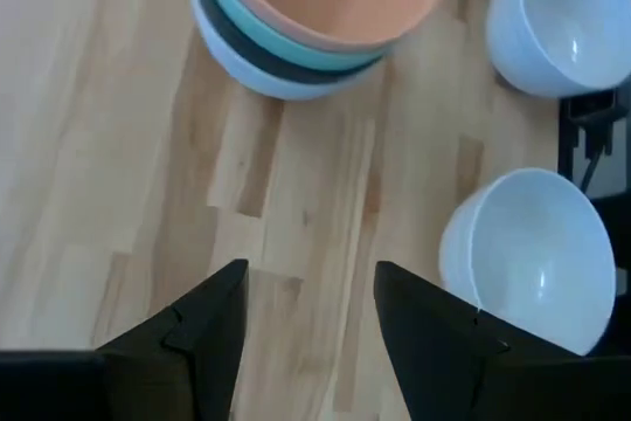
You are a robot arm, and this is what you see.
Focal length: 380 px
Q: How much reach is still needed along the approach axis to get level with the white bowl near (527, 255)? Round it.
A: 0.22 metres
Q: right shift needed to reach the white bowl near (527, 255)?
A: Yes
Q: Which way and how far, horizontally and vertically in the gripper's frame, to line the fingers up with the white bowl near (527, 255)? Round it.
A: Right by 0.22 metres, down by 0.10 metres
